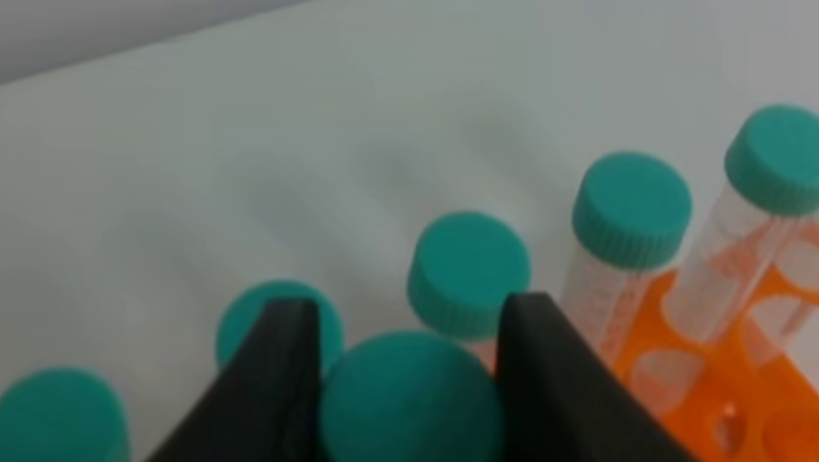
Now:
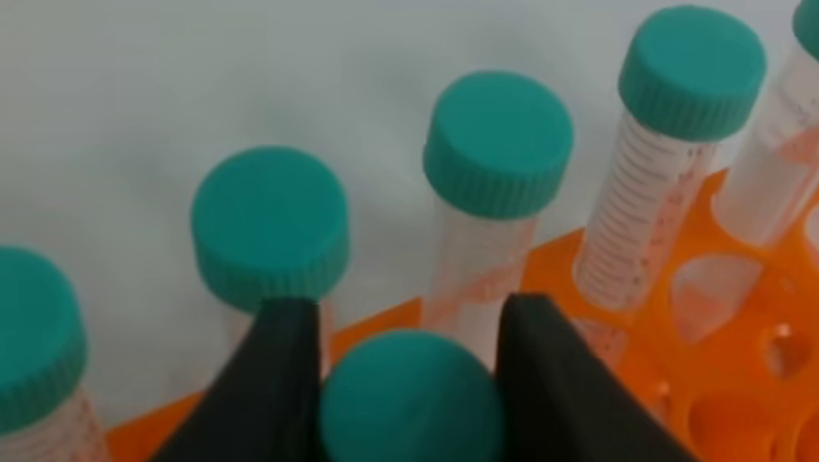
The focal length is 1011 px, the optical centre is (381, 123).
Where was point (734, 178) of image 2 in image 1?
[682, 280]
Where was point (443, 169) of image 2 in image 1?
[422, 299]
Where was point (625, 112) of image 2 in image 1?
[577, 241]
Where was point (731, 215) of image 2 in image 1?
[678, 314]
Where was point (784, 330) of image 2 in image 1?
[730, 409]
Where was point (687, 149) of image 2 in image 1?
[627, 274]
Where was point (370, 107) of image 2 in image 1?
[366, 190]
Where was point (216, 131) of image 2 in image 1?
[226, 211]
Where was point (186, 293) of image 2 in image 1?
[198, 365]
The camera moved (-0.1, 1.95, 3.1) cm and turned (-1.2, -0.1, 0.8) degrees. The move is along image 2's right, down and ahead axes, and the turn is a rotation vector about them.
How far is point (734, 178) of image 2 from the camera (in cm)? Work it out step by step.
Match in image 1: (682, 280)
Lens distortion: small
With the camera's turn undone = (682, 280) rotated by (1.2, 0.1, -0.8) degrees = (685, 254)
Disparity in y = 254 - 178 = 76 px
Pixels from centre = 254 - 123 = 131 px
Depth = (focal length · move down - pixels from centre · move ahead) / disparity = (1011 · 1.95 - 131 · 3.1) / 76 = (1971.45 - 406.1) / 76 = 1565.35 / 76 = 20.6 cm
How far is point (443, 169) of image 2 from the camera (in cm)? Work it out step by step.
Match in image 1: (422, 299)
Lens distortion: small
With the camera's turn undone = (422, 299) rotated by (1.2, 0.1, -0.8) degrees = (426, 277)
Disparity in y = 277 - 169 = 108 px
Pixels from centre = 277 - 123 = 154 px
Depth = (focal length · move down - pixels from centre · move ahead) / disparity = (1011 · 1.95 - 154 · 3.1) / 108 = (1971.45 - 477.4) / 108 = 1494.05 / 108 = 13.8 cm
